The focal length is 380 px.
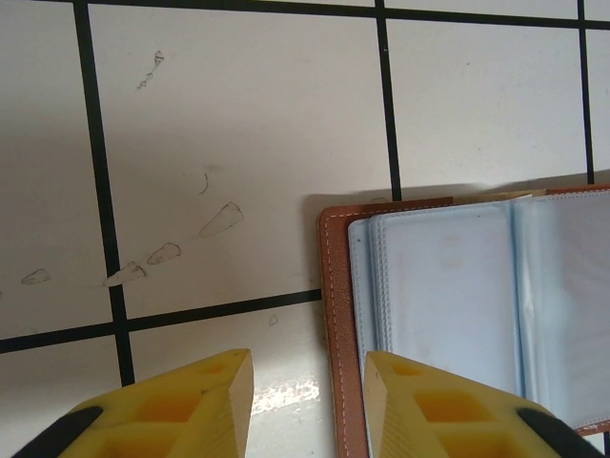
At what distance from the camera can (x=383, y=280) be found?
0.126 meters

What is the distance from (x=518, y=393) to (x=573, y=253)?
62mm

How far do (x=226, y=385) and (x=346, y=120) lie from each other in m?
0.099

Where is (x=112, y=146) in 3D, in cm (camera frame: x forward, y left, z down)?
(11.5, 5.8, -2.6)

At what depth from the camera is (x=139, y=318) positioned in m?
0.118

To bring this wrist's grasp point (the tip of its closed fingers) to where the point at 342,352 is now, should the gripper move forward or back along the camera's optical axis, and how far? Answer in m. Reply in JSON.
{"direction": "forward", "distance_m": 0.034}

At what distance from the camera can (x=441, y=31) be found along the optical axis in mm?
146

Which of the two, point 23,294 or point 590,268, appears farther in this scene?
point 590,268

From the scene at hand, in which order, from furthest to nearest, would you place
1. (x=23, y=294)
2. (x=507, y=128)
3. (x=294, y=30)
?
1. (x=507, y=128)
2. (x=294, y=30)
3. (x=23, y=294)

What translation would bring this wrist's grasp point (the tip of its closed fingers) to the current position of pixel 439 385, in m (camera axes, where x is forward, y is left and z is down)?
(-0.023, -0.024, -0.005)

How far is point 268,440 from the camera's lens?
0.130 metres

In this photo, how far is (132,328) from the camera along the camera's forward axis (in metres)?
0.117

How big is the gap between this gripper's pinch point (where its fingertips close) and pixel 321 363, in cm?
4.4

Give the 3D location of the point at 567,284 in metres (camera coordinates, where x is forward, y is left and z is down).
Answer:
(0.155, -0.110, 0.022)

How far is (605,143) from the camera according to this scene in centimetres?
17.2

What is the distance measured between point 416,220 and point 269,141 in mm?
57

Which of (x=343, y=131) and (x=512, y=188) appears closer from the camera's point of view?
(x=343, y=131)

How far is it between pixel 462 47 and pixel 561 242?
0.089 meters

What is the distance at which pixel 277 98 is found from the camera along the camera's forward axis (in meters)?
0.129

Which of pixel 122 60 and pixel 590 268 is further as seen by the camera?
pixel 590 268

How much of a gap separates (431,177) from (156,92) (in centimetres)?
10.3

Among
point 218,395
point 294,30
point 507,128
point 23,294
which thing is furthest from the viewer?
point 507,128

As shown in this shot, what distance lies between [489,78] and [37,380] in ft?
0.631

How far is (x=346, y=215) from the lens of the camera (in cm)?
12.9

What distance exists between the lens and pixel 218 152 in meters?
0.123

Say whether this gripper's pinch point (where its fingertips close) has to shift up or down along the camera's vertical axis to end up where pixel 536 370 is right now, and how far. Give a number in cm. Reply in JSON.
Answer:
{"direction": "down", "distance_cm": 2.1}

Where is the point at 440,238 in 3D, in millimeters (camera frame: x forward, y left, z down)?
(133, -49, 2)
